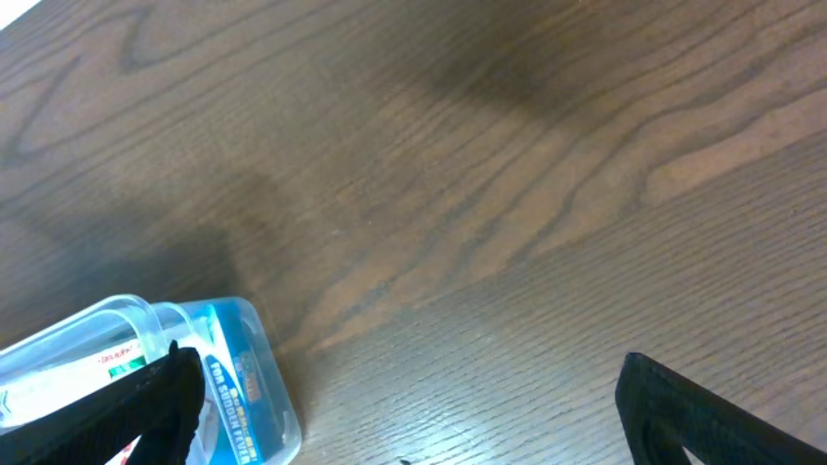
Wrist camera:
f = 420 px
What forward advance puts the fingertips level with the container at [65, 362]? Roughly is fine. Write numbers in words. Answer: Ten centimetres.
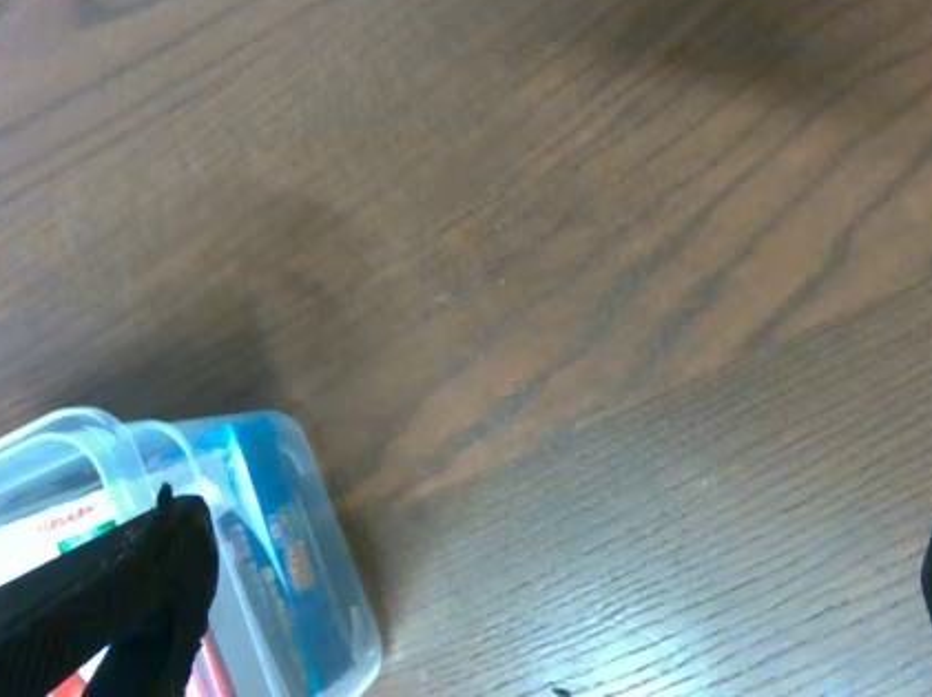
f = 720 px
What forward advance puts the fingertips level with the container at [67, 476]? Roughly is fine. Write numbers in words. Answer: Ten centimetres.
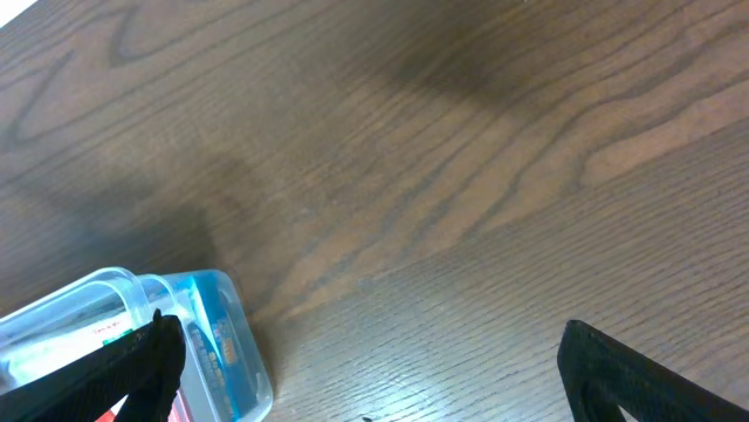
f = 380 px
What forward advance puts the fingertips level with the container at [55, 329]? Roughly is fine. Write numbers in words. Answer: Ten centimetres.
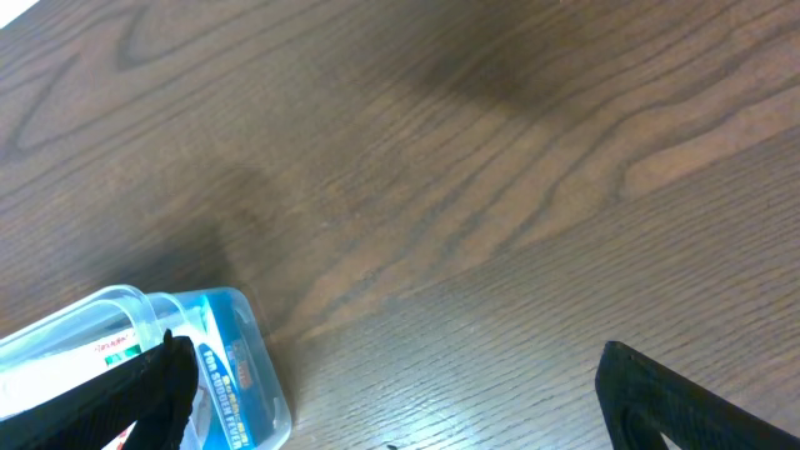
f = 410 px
What forward advance puts the fingertips level with the container at [109, 326]? Roughly is fine. Write numbers in words. Answer: Ten centimetres.
